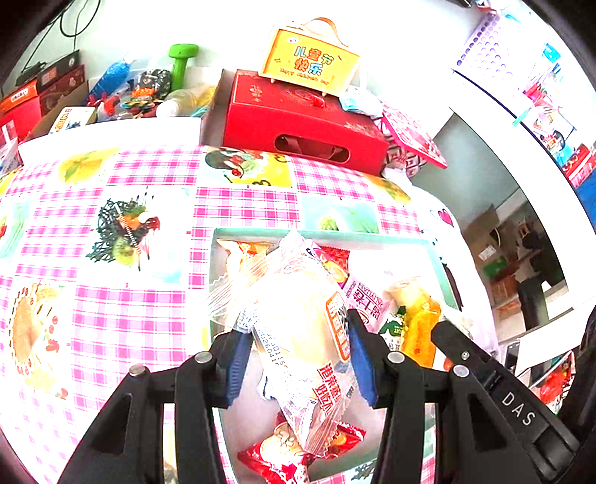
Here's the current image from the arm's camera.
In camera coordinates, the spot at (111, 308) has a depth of 15.4 cm.
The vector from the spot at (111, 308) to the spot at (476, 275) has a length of 57.2 cm.
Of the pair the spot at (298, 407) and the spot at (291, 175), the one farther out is the spot at (291, 175).
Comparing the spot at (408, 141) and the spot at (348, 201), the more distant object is the spot at (408, 141).
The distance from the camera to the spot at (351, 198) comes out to 31.0 cm.
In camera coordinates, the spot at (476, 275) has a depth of 36.0 cm.
